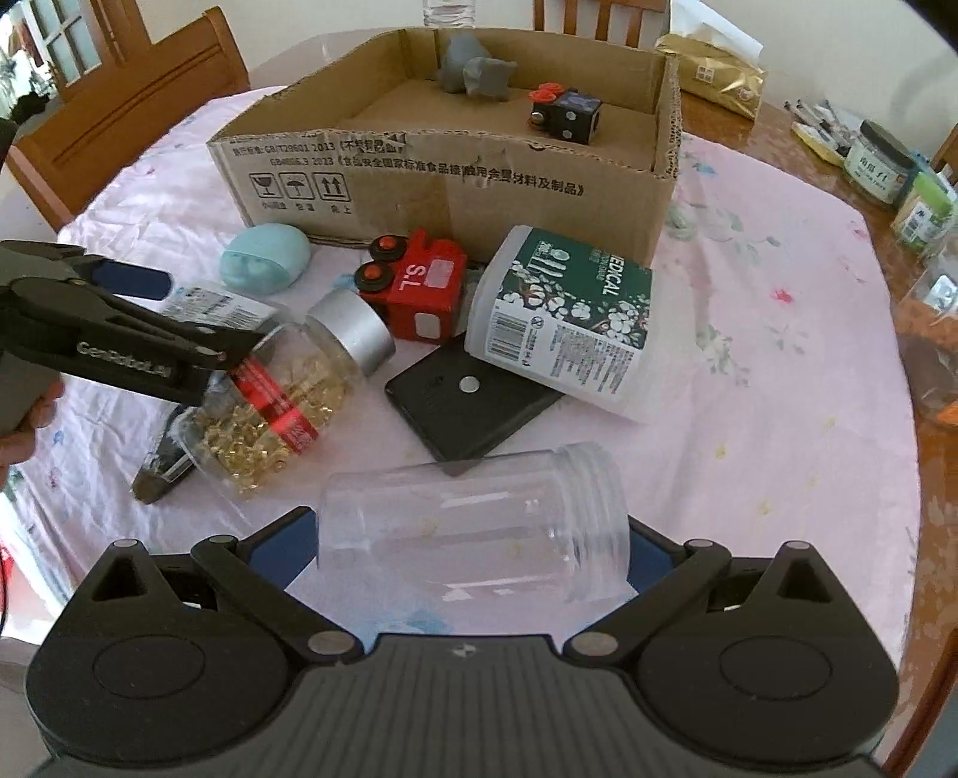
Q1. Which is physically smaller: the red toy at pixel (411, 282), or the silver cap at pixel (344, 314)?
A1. the silver cap

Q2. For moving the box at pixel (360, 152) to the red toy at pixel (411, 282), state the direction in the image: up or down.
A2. down

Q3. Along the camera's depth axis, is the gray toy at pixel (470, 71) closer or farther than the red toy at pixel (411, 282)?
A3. farther

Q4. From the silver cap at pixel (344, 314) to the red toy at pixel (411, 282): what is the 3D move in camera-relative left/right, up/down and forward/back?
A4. right by 2.4 cm, up by 1.9 cm, forward by 2.2 cm

